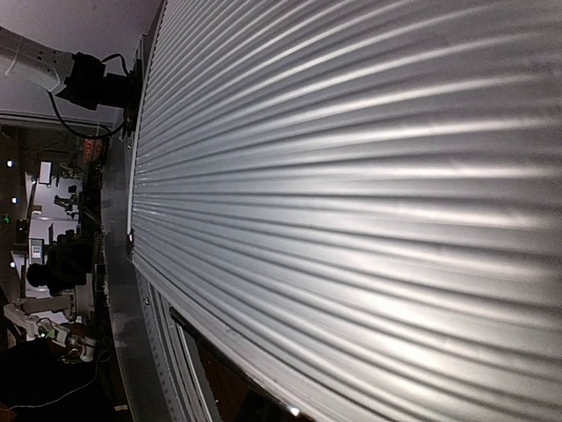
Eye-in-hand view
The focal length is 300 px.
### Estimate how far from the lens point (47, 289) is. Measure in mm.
2001

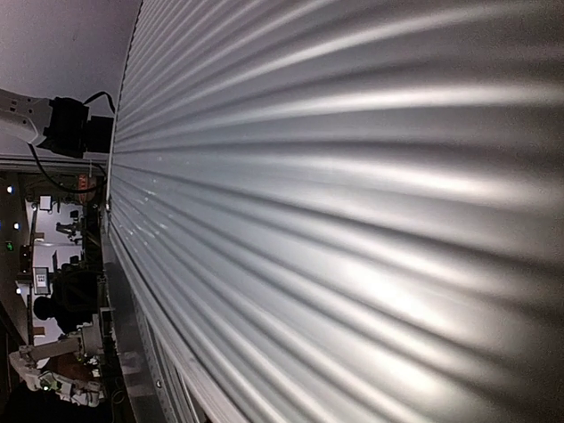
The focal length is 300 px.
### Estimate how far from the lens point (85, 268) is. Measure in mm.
2400

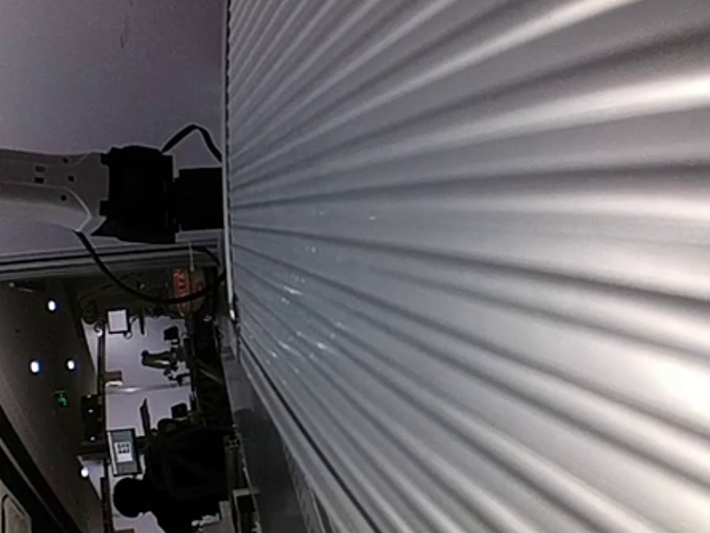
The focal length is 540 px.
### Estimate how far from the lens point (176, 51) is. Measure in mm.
627

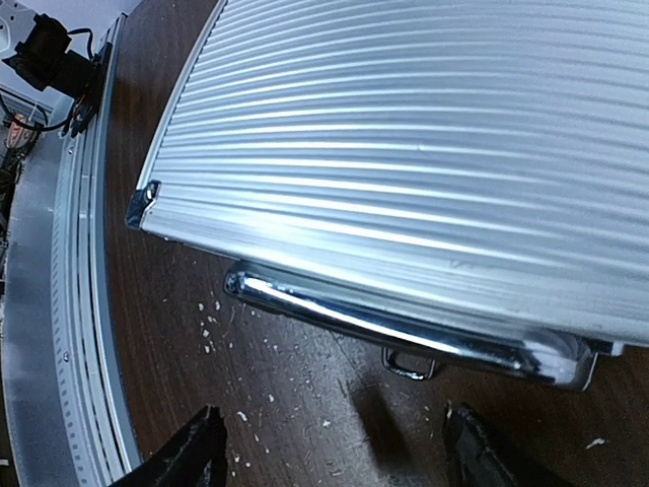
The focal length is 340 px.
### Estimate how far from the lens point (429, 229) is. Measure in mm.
65

